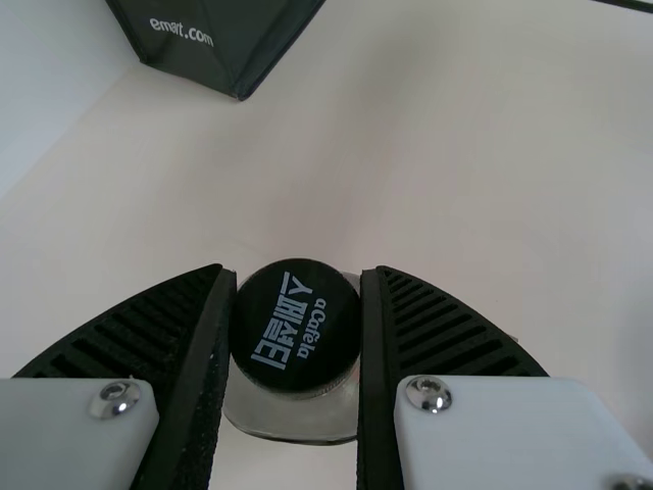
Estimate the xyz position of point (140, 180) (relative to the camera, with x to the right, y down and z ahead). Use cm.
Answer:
(-16.4, -5.2, 34.9)

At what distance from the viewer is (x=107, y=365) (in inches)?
3.23

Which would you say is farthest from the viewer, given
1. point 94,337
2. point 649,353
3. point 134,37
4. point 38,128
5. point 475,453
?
point 134,37

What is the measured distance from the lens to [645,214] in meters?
0.310

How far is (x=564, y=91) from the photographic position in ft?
1.201

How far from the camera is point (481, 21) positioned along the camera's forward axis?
0.410 meters

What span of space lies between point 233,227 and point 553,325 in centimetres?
25.1

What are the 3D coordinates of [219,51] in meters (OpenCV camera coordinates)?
(-0.093, -0.164, 0.347)

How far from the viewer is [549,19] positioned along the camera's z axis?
0.406m

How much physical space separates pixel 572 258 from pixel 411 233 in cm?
12.2

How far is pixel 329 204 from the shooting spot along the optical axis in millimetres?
329

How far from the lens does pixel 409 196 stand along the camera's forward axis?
0.328 metres

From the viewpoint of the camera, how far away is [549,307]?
284 mm

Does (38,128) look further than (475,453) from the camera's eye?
Yes

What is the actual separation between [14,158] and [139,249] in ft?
0.478

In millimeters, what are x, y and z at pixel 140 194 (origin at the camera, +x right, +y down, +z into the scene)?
(-161, -38, 343)

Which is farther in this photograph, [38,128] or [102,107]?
[102,107]

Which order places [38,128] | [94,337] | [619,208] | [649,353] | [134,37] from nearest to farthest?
1. [94,337]
2. [649,353]
3. [619,208]
4. [38,128]
5. [134,37]

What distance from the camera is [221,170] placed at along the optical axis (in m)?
0.349

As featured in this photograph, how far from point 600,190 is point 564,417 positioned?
325 millimetres

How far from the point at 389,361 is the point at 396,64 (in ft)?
1.215

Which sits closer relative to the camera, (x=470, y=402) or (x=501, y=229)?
(x=470, y=402)

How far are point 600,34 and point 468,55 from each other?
13.5cm
